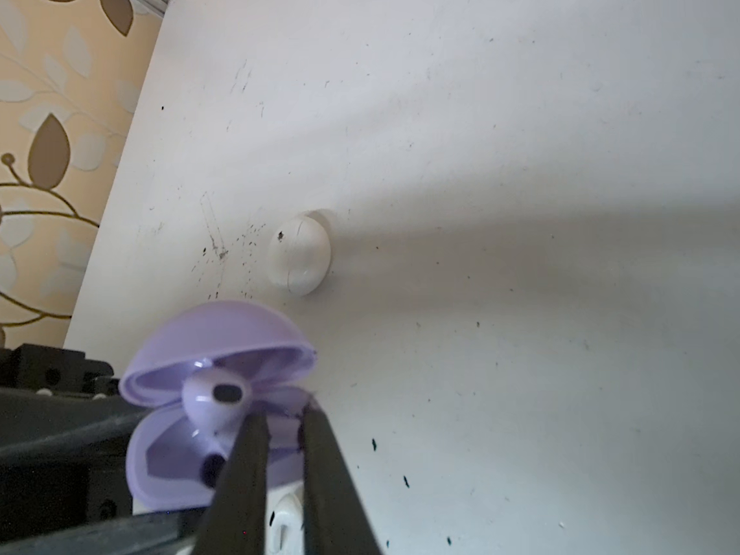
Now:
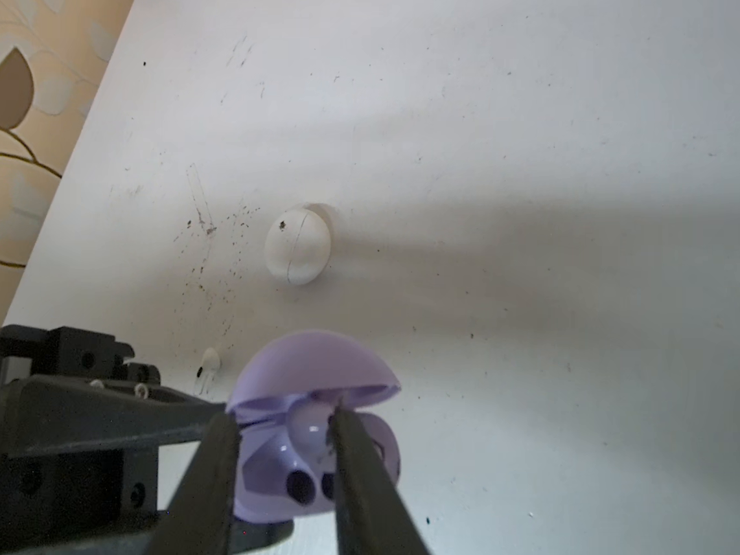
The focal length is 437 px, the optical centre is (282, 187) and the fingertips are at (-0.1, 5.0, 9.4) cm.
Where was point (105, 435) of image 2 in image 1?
[31, 436]
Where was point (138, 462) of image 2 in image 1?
[107, 479]
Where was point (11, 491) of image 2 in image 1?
out of view
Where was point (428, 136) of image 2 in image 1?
[417, 120]
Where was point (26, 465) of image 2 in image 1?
out of view
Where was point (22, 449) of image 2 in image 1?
out of view
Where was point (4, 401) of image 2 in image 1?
out of view
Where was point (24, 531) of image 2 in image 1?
out of view
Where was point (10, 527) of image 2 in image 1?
out of view
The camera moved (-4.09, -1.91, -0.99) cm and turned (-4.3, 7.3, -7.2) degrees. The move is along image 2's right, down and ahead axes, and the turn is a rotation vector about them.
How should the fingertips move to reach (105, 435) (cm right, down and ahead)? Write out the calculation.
Match in image 1: (31, 436)
Lens distortion: small
Without the rotation = (31, 436) rotated by (4.3, -7.3, 7.2) degrees = (-67, 376)
Shift in x = -67 - 105 = -172 px
Pixels from centre = -67 - 282 = -349 px
Depth = (focal length * move right - pixels from centre * move ahead) / shift = (437 * (-4.09) - (-349) * (-0.99)) / (-172) = (-1787.33 - 345.51) / (-172) = -2132.84 / (-172) = 12.4 cm
Right of the camera: about -5.1 cm
Down from the camera: about 6.6 cm
Offset = (right, down, depth) - fingertips = (-5.1, 6.6, 12.4) - (-0.1, 5.0, 9.4) = (-5.0, 1.6, 3.0) cm
Would the fingertips close on that exact spot? no
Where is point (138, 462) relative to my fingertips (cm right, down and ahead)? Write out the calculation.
Match in image 1: (107, 479)
Lens distortion: small
Without the rotation = (107, 479) rotated by (4.3, -7.3, 7.2) degrees = (14, 423)
Shift in x = 14 - 138 = -124 px
Pixels from centre = 14 - 282 = -268 px
Depth = (focal length * move right - pixels from centre * move ahead) / shift = (437 * (-4.09) - (-268) * (-0.99)) / (-124) = (-1787.33 - 265.32) / (-124) = -2052.65 / (-124) = 16.6 cm
Right of the camera: about -5.5 cm
Down from the camera: about 9.8 cm
Offset = (right, down, depth) - fingertips = (-5.5, 9.8, 16.6) - (-0.1, 5.0, 9.4) = (-5.4, 4.8, 7.2) cm
Would the fingertips close on that exact spot? no
